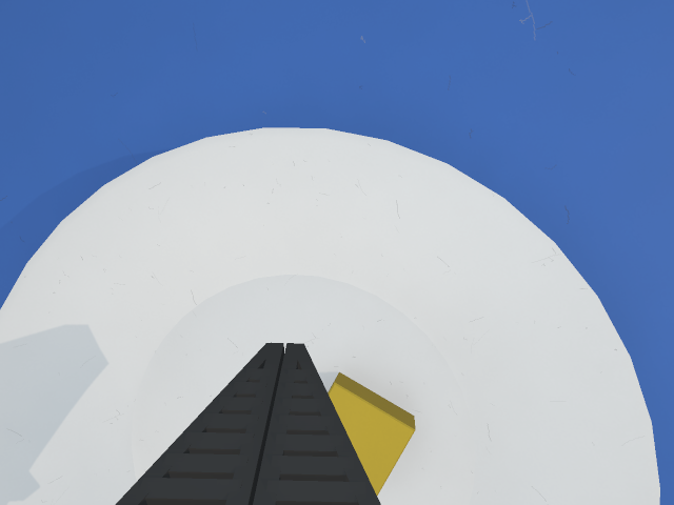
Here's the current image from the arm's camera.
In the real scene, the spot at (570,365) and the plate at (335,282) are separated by 7.7 centimetres, point to point.
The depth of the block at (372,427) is 14.6 centimetres.
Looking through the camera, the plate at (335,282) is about 16.0 centimetres away.
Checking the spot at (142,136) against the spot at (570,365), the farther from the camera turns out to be the spot at (142,136).
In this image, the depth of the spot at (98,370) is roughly 16.7 centimetres.
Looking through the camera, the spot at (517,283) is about 13.8 centimetres away.
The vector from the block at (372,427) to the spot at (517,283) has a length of 6.4 centimetres.
